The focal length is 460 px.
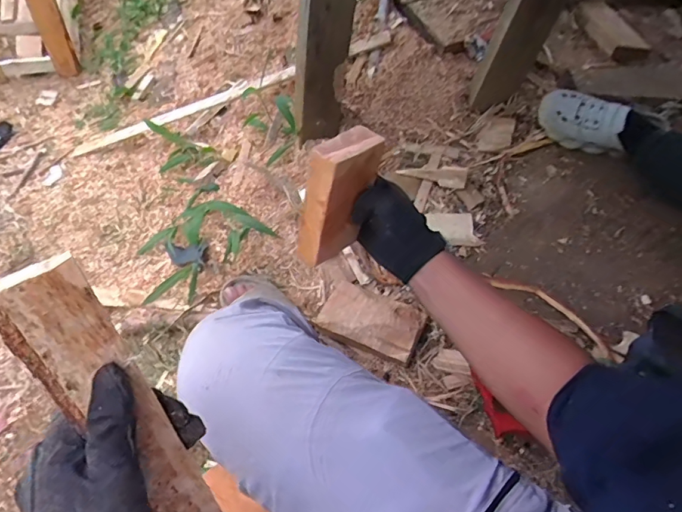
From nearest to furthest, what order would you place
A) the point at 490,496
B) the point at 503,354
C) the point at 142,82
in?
the point at 490,496 → the point at 503,354 → the point at 142,82

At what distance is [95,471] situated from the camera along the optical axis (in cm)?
28.1

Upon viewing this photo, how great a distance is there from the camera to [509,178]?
1.10m

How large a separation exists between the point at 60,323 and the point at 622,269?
3.209ft

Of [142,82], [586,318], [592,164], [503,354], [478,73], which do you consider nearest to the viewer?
[503,354]

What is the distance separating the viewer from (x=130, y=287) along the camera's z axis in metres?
1.11

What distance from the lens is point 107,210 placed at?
4.258 feet

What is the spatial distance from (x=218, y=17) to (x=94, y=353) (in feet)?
5.51

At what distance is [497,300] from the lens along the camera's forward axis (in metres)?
0.52

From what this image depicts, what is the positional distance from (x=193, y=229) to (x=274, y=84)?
48.0 cm

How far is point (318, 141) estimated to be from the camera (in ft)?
3.68

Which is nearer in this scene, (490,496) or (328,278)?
(490,496)

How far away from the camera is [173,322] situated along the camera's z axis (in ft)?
3.32

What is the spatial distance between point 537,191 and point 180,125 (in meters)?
1.05

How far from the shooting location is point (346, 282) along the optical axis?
39.52 inches

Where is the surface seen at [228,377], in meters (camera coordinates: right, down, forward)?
(-0.110, 0.119, 0.457)

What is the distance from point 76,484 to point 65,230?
3.869 ft

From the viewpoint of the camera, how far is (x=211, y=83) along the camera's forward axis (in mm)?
1517

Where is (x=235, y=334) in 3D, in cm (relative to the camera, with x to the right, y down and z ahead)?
(-11.1, 8.2, 48.6)

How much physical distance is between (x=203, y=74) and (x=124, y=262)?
2.403ft

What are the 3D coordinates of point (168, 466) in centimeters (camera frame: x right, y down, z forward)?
(-13.6, 16.6, 36.5)

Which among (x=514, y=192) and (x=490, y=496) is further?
(x=514, y=192)

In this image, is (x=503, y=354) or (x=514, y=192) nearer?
(x=503, y=354)
